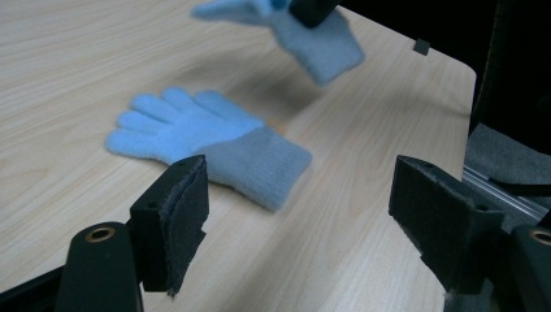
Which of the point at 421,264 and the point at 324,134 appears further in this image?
the point at 324,134

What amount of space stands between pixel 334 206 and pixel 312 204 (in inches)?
0.62

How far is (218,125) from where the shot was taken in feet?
0.67

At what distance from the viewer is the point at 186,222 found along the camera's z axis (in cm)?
8.0

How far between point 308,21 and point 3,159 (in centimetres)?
20.4

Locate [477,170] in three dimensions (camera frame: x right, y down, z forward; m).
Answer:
(0.913, 0.066, 1.266)

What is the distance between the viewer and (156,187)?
75 mm

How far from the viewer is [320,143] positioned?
0.23m

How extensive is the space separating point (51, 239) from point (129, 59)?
16.8 centimetres

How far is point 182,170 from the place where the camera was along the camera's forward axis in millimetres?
86

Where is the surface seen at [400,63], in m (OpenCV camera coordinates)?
(0.161, -0.120, 0.362)

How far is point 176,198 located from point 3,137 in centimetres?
17.5

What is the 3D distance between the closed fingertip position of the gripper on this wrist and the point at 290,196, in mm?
79

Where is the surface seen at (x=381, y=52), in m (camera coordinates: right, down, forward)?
(0.139, -0.136, 0.370)

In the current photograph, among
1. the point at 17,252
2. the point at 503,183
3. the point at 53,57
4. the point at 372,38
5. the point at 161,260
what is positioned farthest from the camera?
the point at 503,183

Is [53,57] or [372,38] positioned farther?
[372,38]

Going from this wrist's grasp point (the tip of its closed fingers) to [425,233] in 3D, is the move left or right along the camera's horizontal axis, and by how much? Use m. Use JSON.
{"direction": "right", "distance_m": 0.035}

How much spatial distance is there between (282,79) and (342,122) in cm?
7.4

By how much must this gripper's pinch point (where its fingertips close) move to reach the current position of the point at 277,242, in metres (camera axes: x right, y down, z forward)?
(-0.009, 0.044, 0.054)

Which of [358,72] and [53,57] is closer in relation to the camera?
[53,57]

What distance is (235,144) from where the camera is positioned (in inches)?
7.56

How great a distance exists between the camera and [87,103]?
20.5cm

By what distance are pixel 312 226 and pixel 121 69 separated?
203mm

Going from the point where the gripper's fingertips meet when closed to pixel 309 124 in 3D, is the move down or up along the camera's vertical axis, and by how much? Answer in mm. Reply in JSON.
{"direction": "up", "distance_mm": 35}

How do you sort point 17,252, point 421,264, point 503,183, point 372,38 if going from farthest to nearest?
point 503,183 > point 372,38 > point 421,264 > point 17,252

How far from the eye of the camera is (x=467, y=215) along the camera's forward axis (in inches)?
2.66

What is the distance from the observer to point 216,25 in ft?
1.05
